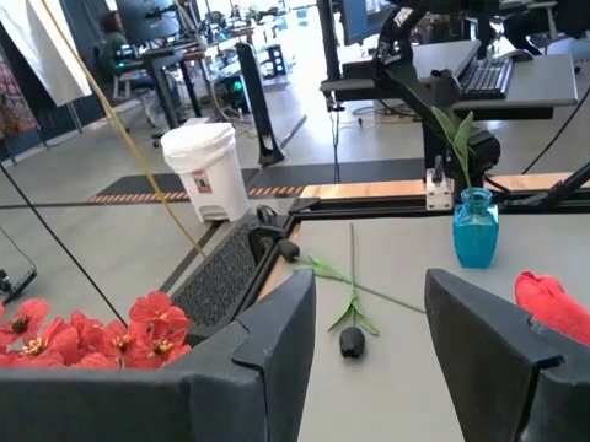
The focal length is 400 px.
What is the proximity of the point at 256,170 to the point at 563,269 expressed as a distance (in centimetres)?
293.2

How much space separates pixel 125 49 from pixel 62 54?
1.464m

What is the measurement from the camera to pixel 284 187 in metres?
2.986

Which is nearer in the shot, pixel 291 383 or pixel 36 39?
pixel 291 383

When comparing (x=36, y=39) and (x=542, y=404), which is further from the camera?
(x=36, y=39)

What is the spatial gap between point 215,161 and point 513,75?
5.645 feet

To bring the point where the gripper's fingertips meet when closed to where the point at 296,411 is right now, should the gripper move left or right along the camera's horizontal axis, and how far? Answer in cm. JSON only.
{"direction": "left", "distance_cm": 2.1}

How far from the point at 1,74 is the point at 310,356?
5379 mm

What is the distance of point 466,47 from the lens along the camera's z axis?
1425 millimetres

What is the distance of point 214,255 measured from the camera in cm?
135.7

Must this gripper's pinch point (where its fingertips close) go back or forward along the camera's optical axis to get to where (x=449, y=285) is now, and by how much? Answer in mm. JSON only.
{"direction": "back", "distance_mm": 20}

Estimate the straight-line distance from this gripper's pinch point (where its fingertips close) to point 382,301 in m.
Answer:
0.526

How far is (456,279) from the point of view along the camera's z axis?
0.091 m

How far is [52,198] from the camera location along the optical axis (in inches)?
145.96

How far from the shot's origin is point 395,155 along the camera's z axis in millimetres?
3057

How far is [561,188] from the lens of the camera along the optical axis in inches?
26.70

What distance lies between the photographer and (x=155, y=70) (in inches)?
145.47

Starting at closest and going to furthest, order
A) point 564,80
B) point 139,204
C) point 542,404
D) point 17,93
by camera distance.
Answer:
point 542,404 → point 564,80 → point 139,204 → point 17,93

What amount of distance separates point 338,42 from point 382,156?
1869 millimetres

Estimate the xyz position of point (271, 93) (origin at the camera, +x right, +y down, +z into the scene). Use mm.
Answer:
(-302, -1668, 5291)

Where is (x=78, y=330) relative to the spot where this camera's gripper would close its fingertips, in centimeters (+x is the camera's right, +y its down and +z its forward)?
(-13.4, 3.8, 11.1)

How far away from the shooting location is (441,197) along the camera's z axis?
0.772 meters

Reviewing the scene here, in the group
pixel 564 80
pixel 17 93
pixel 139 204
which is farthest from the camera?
pixel 17 93

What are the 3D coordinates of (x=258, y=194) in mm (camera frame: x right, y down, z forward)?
(-258, -192, 2963)

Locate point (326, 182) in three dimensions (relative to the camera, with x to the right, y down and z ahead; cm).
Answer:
(23.5, -28.2, 291.6)

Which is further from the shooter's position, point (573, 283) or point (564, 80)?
point (564, 80)

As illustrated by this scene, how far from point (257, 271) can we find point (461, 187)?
418 mm
